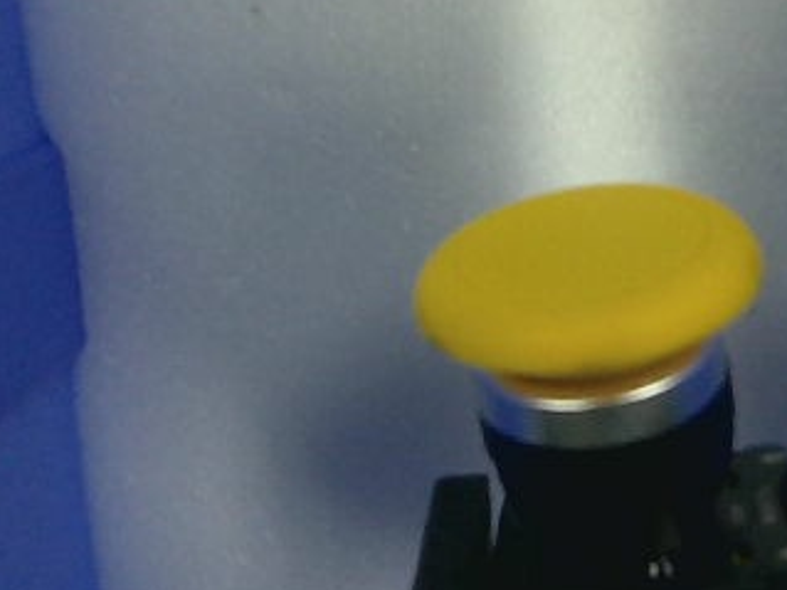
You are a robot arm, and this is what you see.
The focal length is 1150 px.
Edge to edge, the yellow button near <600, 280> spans 4 centimetres.
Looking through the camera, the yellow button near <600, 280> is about 13 centimetres away.
